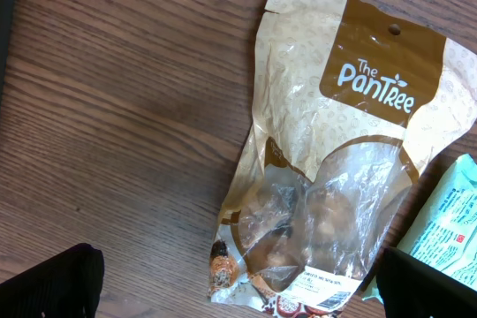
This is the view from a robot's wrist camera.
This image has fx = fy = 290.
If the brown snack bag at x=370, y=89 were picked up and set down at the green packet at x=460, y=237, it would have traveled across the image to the right.
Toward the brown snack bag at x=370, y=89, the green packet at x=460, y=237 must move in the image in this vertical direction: up.
